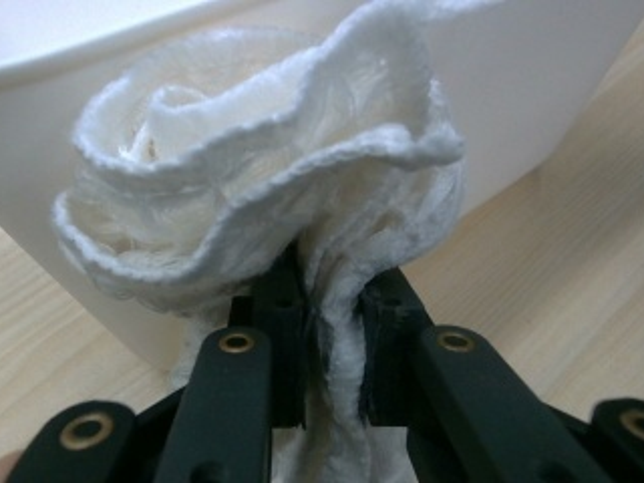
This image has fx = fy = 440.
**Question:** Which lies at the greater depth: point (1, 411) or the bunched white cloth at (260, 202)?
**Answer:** Point (1, 411).

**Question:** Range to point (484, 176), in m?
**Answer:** Approximately 0.207 metres.

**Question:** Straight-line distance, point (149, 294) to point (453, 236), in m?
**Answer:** Approximately 0.174 metres.

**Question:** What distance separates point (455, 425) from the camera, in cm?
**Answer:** Approximately 5.8 centimetres.

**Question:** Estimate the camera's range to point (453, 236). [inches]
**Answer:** Approximately 8.9 inches.

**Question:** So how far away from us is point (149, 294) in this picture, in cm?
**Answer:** Approximately 8.5 centimetres.

